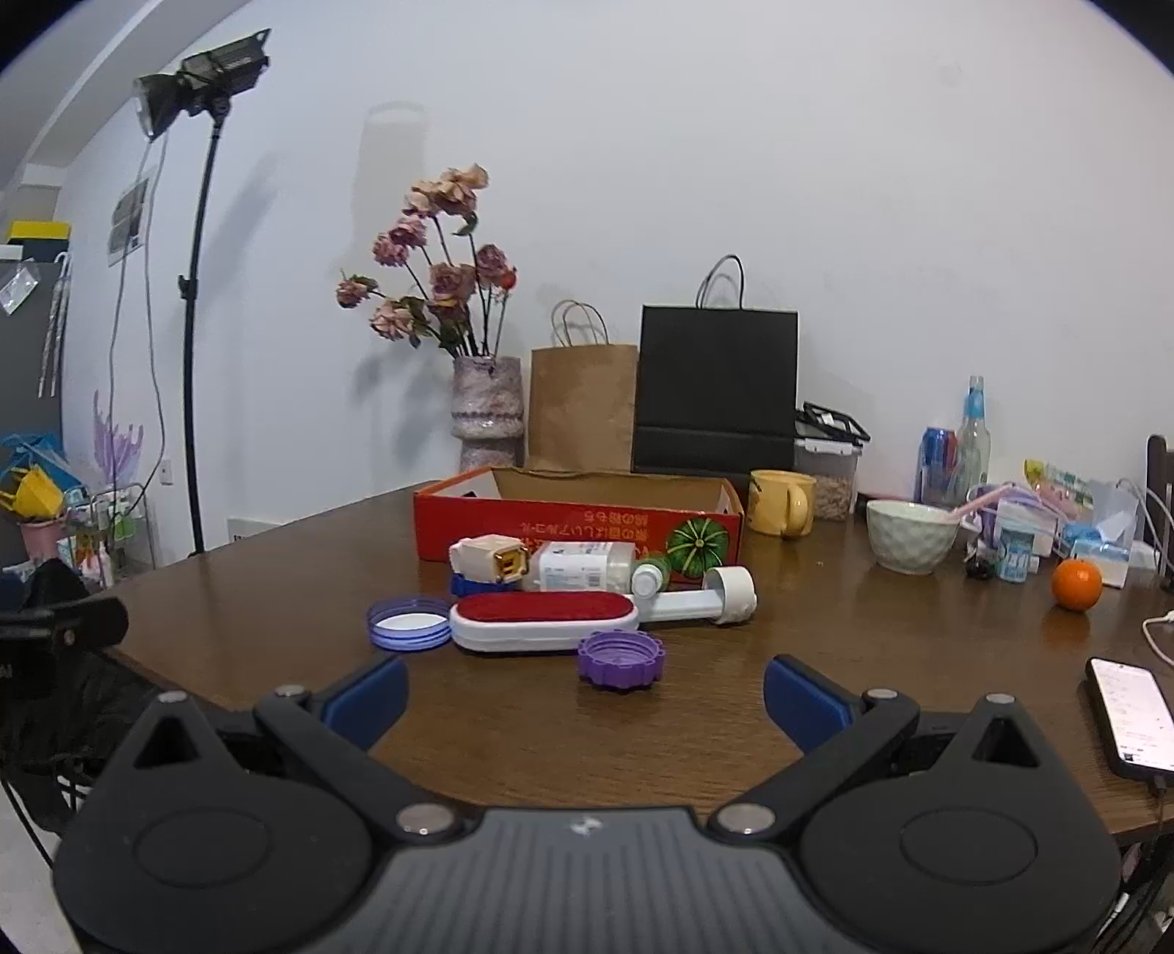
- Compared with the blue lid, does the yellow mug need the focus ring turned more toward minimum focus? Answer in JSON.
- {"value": "no"}
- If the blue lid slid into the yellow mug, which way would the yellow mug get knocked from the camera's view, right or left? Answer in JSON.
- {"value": "right"}
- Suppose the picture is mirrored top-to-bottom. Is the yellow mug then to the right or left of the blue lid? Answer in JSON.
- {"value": "right"}
